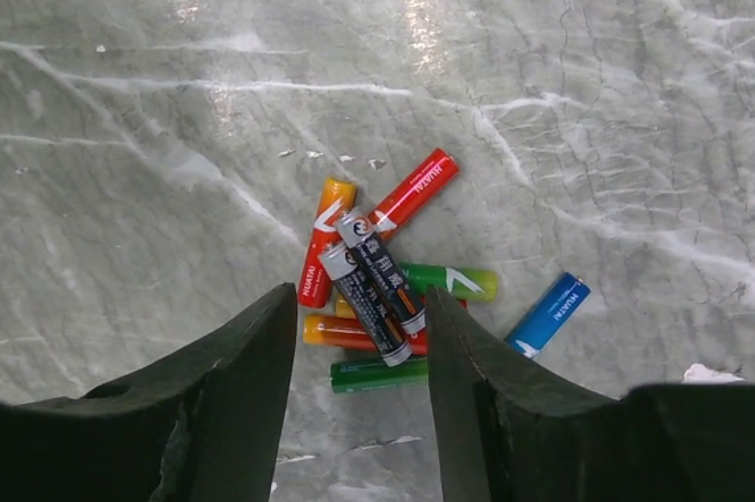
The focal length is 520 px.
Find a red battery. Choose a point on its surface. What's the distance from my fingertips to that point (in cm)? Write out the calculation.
Where the fingertips would meet: pixel (357, 299), depth: about 14.9 cm
Red battery: pixel (438, 168), depth: about 16.0 cm
Forward = object depth - fingertip depth = 16.0 - 14.9 = 1.1 cm
Right of the fingertips: about 2.4 cm
Down from the fingertips: about -3.9 cm
Distance = sqrt(forward^2 + right^2 + down^2) = sqrt(1.1^2 + 2.4^2 + (-3.9)^2) = 4.7 cm
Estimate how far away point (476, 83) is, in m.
0.163
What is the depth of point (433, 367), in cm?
12.2
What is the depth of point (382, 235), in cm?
16.5
